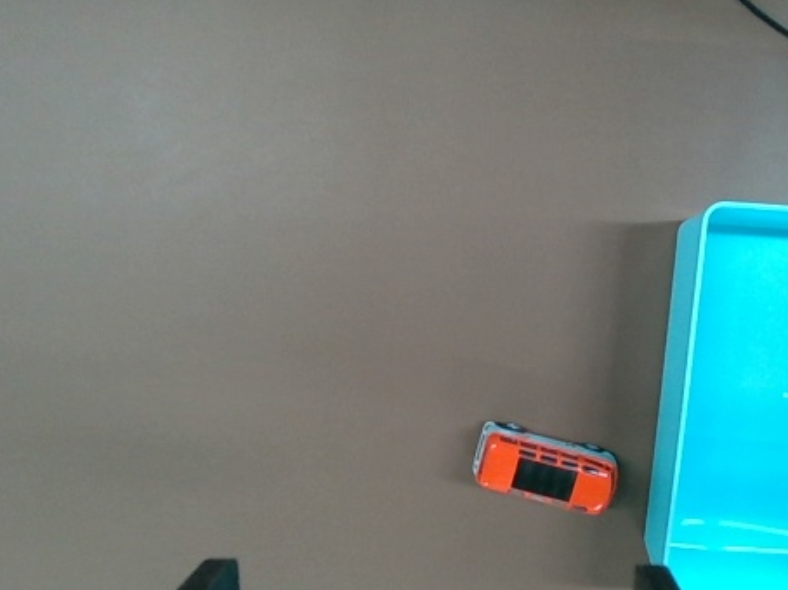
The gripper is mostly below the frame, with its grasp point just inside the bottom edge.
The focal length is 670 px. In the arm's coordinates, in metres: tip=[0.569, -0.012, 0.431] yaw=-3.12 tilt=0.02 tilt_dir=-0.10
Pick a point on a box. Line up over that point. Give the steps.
Box: pixel (677, 386)
Going straight down, the gripper lands at: (481, 346)
Offset right in the picture ≈ 0.155 m
Offset up in the picture ≈ -0.024 m
Picture right, in the arm's axes = (cos(yaw), sin(yaw)) = (cos(-3.12), sin(-3.12)) = (-1.000, -0.022)
Picture up, in the arm's axes = (-sin(yaw), cos(yaw)) = (0.022, -1.000)
Move = offset right × picture right + offset up × picture up = 0.155 × (-1.000, -0.022) + (-0.024) × (0.022, -1.000) = (-0.156, 0.021) m
New position = tip + move = (0.569, -0.012) + (-0.156, 0.021) = (0.413, 0.009) m
Length of the move = √((-0.156)² + 0.021²) = 0.157 m
Lined up before moving (within 0.02 m)? 0.157 ≥ 0.02, so no
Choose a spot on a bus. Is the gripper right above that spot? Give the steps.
Bus: pixel (547, 471)
Going straight down, the gripper lands at: (481, 346)
Offset right in the picture ≈ 0.053 m
Offset up in the picture ≈ -0.098 m
Picture right, in the arm's axes = (cos(yaw), sin(yaw)) = (cos(-3.12), sin(-3.12)) = (-1.000, -0.022)
Picture up, in the arm's axes = (-sin(yaw), cos(yaw)) = (0.022, -1.000)
Move = offset right × picture right + offset up × picture up = 0.053 × (-1.000, -0.022) + (-0.098) × (0.022, -1.000) = (-0.055, 0.097) m
New position = tip + move = (0.569, -0.012) + (-0.055, 0.097) = (0.514, 0.085) m
Length of the move = √((-0.055)² + 0.097²) = 0.112 m
Lined up (within 0.02 m)? 0.112 ≥ 0.02, so no
